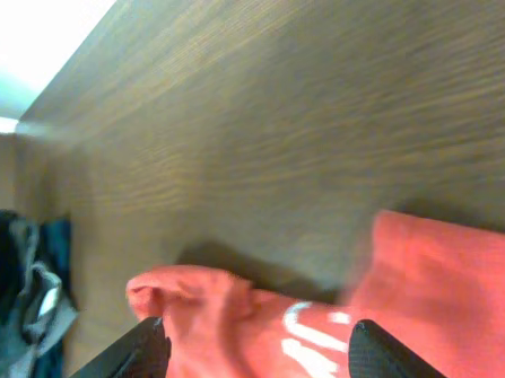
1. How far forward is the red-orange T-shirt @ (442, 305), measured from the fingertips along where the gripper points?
32 millimetres
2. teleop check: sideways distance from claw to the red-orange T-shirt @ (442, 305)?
66 millimetres to the right
